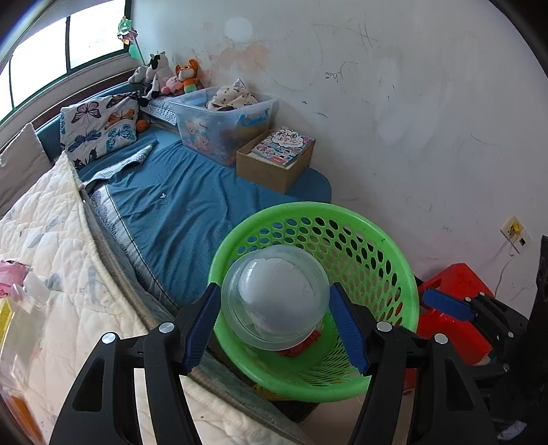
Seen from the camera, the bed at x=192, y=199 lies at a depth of 69.0 cm.
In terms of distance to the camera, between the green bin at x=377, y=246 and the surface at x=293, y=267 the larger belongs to the green bin at x=377, y=246.
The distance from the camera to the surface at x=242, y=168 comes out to 74.2 cm.
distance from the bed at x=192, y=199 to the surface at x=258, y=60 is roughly 68.1 cm
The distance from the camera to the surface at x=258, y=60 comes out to 70.0 cm.
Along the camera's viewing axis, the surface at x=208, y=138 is 76.9 cm out.
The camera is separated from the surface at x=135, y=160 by 79.8 cm.
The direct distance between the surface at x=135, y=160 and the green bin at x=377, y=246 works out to 102.1 cm.
